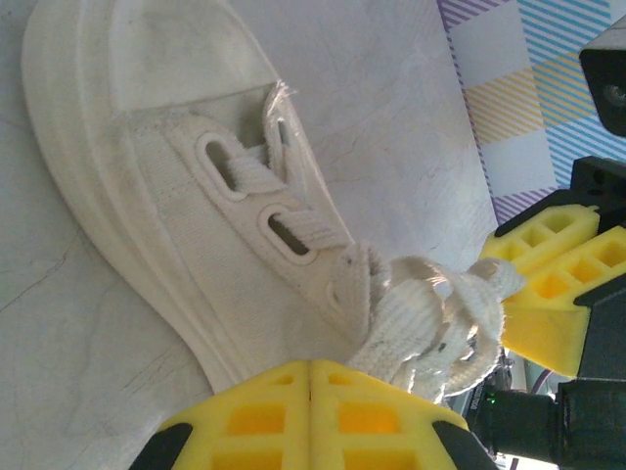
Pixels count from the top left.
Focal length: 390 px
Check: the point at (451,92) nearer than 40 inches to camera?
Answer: yes
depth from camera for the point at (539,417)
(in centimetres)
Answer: around 35.9 centimetres
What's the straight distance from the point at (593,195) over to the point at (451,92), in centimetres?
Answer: around 35.3 centimetres
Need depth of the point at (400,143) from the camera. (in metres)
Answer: around 0.344 metres
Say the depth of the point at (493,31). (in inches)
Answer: around 20.4 inches
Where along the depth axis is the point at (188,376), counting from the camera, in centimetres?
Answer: around 15.9 centimetres
